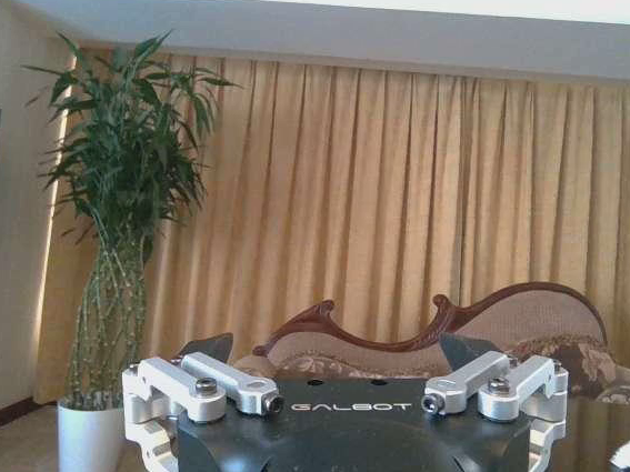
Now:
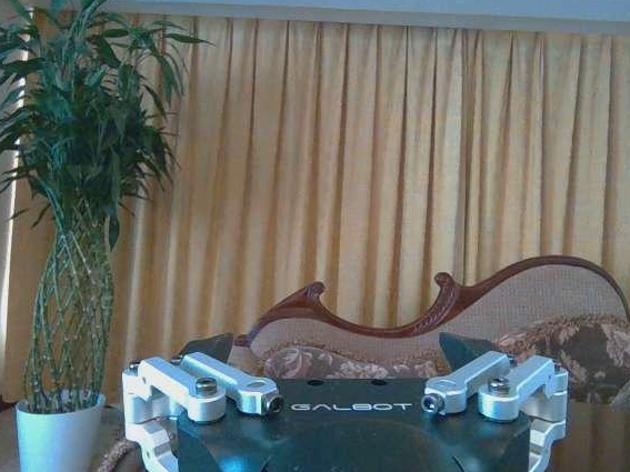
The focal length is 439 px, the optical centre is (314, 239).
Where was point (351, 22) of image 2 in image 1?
[363, 68]
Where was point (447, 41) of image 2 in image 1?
[447, 87]
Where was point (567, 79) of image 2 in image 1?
[555, 123]
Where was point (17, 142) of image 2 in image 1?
[68, 169]
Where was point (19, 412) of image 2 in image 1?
[61, 408]
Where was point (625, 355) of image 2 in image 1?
[598, 372]
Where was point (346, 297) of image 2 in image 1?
[352, 314]
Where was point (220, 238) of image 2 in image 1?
[238, 258]
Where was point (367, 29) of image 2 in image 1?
[376, 74]
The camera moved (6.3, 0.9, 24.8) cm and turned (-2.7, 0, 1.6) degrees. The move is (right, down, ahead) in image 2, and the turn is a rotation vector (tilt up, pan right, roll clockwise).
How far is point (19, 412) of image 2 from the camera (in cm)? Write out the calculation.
In image 1: (61, 408)
Lens distortion: small
With the camera's turn undone = (61, 408) rotated by (2.7, 0, -1.6) degrees = (70, 391)
Parallax in x = 70 - 19 = 51 px
Pixels from centre = 70 - 314 = -244 px
Depth = (focal length × move right - pixels from centre × move ahead) / parallax = (439 × 6.3 - (-244) × 24.8) / 51 = (2765.7 - (-6051.2)) / 51 = 8816.9 / 51 = 172.9 cm
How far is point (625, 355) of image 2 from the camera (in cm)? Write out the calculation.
In image 1: (598, 372)
Lens distortion: small
With the camera's turn undone = (598, 372) rotated by (2.7, 0, -1.6) degrees = (598, 342)
Parallax in x = 598 - 625 = -27 px
Pixels from centre = 598 - 314 = 284 px
Depth = (focal length × move right - pixels from centre × move ahead) / parallax = (439 × 6.3 - 284 × 24.8) / (-27) = (2765.7 - 7043.2) / (-27) = -4277.5 / (-27) = 158.4 cm
